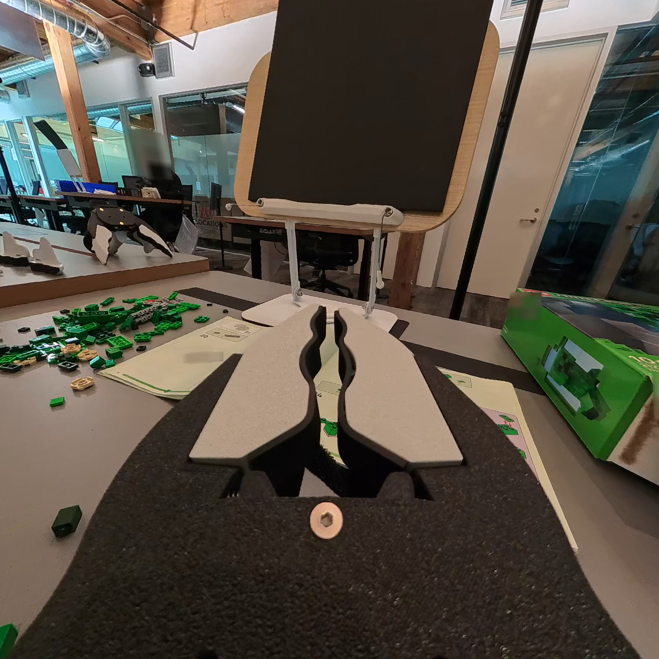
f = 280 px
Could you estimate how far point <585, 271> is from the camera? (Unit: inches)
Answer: Depth: 119.9 inches.
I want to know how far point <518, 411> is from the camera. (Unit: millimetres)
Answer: Roughly 258 millimetres from the viewpoint.
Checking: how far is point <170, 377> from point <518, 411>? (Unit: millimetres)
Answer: 336 millimetres
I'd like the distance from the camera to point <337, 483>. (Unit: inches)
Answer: 7.1 inches.
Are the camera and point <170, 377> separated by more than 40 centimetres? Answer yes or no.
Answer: no
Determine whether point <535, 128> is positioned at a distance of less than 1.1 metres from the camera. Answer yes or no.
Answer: no
